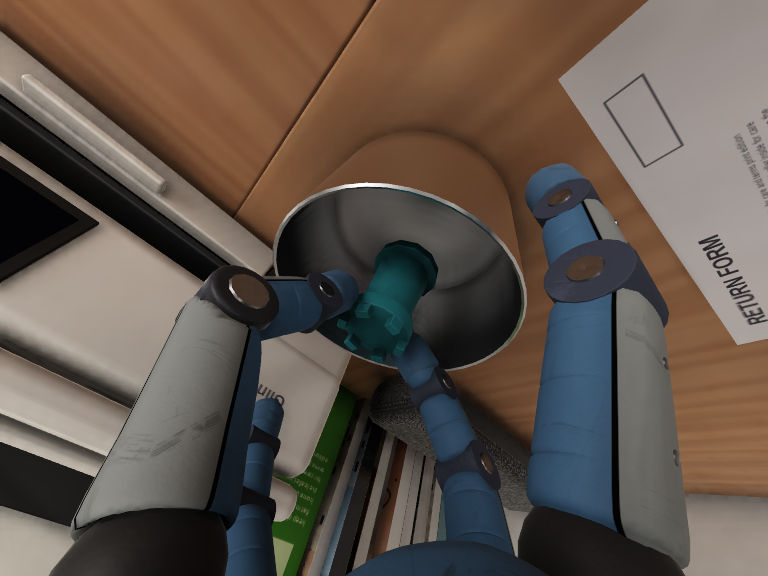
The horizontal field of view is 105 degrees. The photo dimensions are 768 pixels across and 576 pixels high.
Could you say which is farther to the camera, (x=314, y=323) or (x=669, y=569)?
(x=314, y=323)

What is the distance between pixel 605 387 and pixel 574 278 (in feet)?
0.08

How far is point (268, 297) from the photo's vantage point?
0.248 feet

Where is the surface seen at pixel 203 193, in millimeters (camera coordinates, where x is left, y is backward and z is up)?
(137, -224, 72)

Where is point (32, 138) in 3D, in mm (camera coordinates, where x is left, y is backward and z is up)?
(209, -175, 89)

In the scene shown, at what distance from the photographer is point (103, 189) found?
190 millimetres

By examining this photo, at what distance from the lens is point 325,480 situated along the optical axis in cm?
33.4

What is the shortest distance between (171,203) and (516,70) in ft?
0.71

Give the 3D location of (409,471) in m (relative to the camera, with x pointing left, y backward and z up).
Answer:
(-0.034, -0.394, -0.245)

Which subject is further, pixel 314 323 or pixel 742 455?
pixel 742 455

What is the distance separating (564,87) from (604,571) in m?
0.16

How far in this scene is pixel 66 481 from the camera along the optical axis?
33.0 cm

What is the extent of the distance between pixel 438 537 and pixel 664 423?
479 mm

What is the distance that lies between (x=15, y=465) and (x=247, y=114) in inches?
17.52

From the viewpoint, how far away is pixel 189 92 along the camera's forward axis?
172mm

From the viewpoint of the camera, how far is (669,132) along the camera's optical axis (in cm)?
12.7

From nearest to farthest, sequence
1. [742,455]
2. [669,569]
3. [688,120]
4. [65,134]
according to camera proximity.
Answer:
1. [669,569]
2. [688,120]
3. [65,134]
4. [742,455]

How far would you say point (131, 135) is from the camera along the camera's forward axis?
204 millimetres

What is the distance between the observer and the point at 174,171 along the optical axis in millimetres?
209

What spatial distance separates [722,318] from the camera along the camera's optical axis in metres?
0.18

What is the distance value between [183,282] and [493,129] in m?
0.20

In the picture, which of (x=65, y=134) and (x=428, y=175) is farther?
(x=65, y=134)

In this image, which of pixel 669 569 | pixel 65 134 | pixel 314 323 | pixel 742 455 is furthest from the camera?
pixel 742 455
